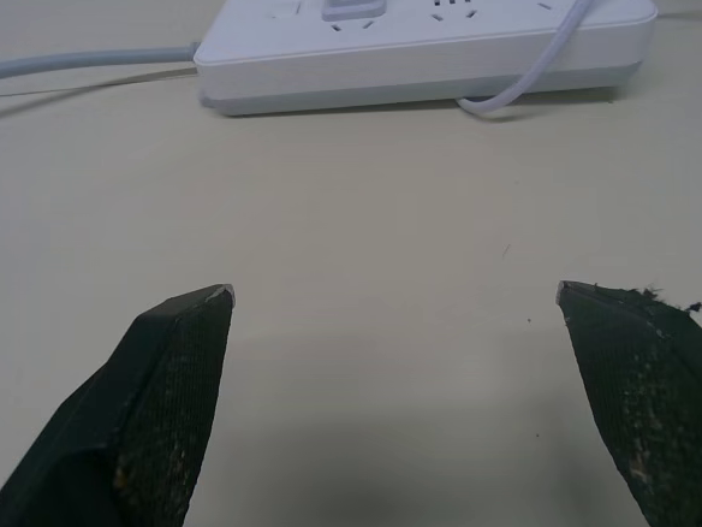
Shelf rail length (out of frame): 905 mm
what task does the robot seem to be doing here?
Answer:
It's unclear, as the gripper is empty over a bare patch of the surface and no task is plainly under way.
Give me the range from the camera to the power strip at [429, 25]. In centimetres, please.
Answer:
19
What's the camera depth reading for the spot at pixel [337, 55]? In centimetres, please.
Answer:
19
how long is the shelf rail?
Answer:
The shelf rail is 905 mm long.
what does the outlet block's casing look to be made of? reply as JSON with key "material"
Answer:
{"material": "plastic"}
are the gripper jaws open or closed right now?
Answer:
open
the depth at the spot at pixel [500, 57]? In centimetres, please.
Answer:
18
